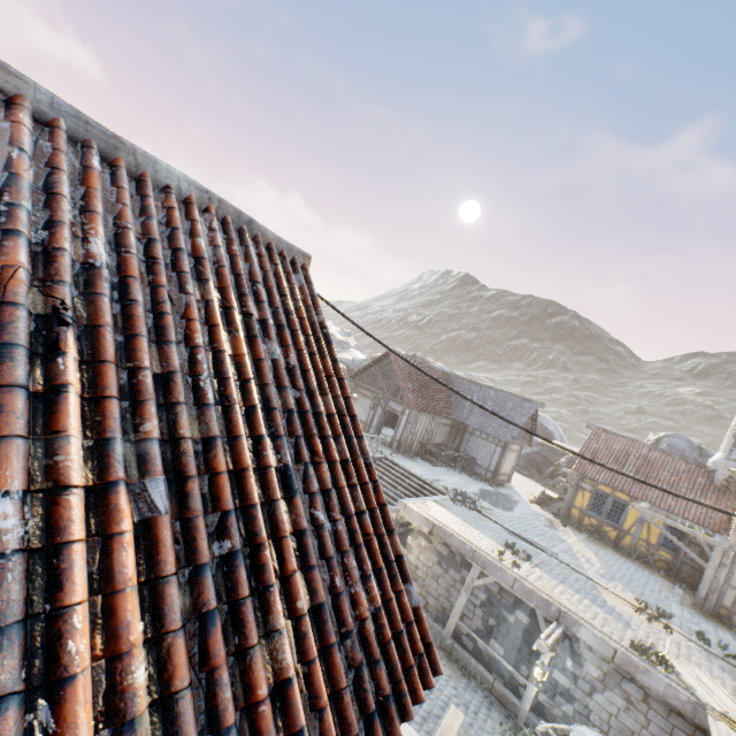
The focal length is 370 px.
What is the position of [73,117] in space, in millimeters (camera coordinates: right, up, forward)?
(-1979, 1678, 2469)

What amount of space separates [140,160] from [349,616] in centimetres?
364

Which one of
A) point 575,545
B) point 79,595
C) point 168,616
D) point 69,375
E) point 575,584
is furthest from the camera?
point 575,545

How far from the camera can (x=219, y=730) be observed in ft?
5.16

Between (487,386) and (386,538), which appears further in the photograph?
(487,386)

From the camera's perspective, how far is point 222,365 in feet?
8.42

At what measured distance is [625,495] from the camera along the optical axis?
65.1 feet

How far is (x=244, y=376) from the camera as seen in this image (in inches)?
106

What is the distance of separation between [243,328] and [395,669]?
273 cm

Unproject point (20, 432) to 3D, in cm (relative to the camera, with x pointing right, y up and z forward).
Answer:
(-140, -26, 148)

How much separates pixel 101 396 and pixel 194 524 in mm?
796

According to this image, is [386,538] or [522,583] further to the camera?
[522,583]

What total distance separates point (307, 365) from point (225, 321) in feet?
2.78

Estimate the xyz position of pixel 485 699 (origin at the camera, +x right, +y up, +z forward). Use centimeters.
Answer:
(351, -988, 1096)

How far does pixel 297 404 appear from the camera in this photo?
10.2 feet

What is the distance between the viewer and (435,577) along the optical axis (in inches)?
533

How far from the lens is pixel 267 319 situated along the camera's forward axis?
325cm

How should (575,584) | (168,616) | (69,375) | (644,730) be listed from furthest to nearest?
(575,584) → (644,730) → (69,375) → (168,616)

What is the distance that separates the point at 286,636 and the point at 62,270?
2.29 meters

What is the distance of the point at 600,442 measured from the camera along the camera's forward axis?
2222 centimetres

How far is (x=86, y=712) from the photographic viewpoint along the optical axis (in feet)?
4.19

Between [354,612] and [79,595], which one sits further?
[354,612]

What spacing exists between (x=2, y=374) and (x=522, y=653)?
14.5 meters
